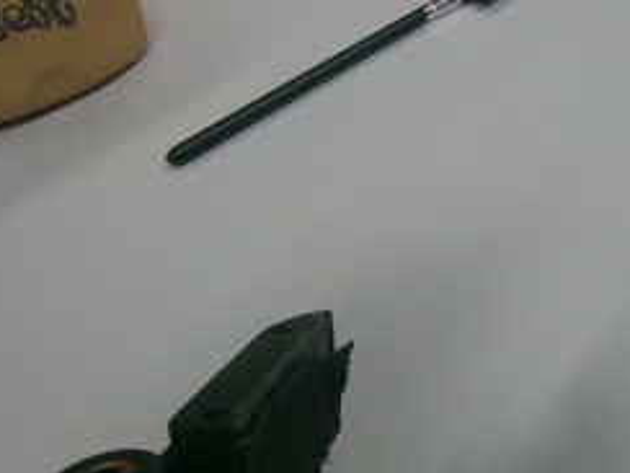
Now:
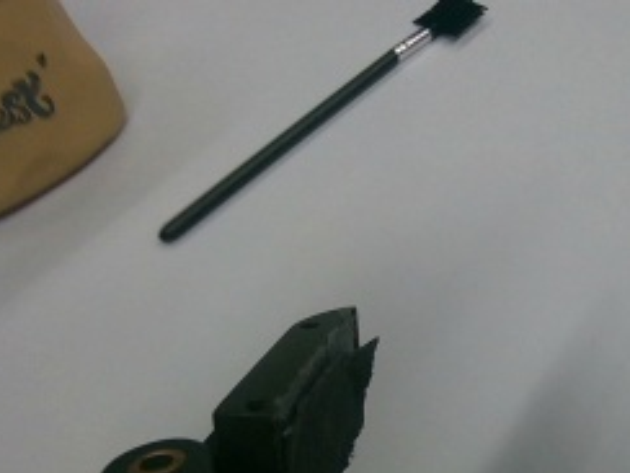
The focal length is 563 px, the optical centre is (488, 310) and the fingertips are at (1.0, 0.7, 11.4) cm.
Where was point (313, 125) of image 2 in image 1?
[337, 69]
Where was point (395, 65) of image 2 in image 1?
[423, 24]
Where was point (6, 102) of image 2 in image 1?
[27, 2]
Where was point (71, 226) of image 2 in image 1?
[79, 142]
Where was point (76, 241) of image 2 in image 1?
[82, 156]
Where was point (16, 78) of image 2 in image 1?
out of view
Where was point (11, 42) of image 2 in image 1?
out of view
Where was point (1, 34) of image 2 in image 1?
out of view
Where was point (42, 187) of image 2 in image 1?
[54, 101]
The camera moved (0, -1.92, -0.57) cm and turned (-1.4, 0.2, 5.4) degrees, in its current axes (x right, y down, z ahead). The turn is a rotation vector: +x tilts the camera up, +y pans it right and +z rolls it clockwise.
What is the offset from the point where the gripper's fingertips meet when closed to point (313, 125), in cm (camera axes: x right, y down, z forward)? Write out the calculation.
Match in image 1: (337, 69)
Lens distortion: small
Without the rotation = (337, 69) rotated by (1.4, -0.2, -5.4) degrees = (310, 68)
Shift in y = 68 - 125 = -57 px
Pixels from centre = 68 - 310 = -242 px
Depth = (focal length * move down - pixels from centre * move ahead) / shift = (563 * (-1.92) - (-242) * (-0.57)) / (-57) = (-1080.96 - 137.94) / (-57) = -1218.9 / (-57) = 21.4 cm
Right of the camera = (x - centre x) * depth / focal length = (313 - 488) * 21.4 / 563 = -6.7 cm
Down from the camera = (y - centre y) * depth / focal length = (125 - 310) * 21.4 / 563 = -7.0 cm
Offset = (right, down, depth) - fingertips = (-6.7, -7.0, 21.4) - (1.0, 0.7, 11.4) = (-7.7, -7.7, 10.0) cm
Between the fingers? no
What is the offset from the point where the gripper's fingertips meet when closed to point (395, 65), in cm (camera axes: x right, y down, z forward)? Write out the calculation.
Match in image 1: (423, 24)
Lens distortion: small
Without the rotation = (423, 24) rotated by (1.4, -0.2, -5.4) degrees = (393, 14)
Shift in y = 14 - 65 = -51 px
Pixels from centre = 14 - 310 = -296 px
Depth = (focal length * move down - pixels from centre * move ahead) / shift = (563 * (-1.92) - (-296) * (-0.57)) / (-51) = (-1080.96 - 168.72) / (-51) = -1249.68 / (-51) = 24.5 cm
Right of the camera = (x - centre x) * depth / focal length = (395 - 488) * 24.5 / 563 = -4.0 cm
Down from the camera = (y - centre y) * depth / focal length = (65 - 310) * 24.5 / 563 = -10.7 cm
Offset = (right, down, depth) - fingertips = (-4.0, -10.7, 24.5) - (1.0, 0.7, 11.4) = (-5.0, -11.4, 13.1) cm
Between the fingers? no
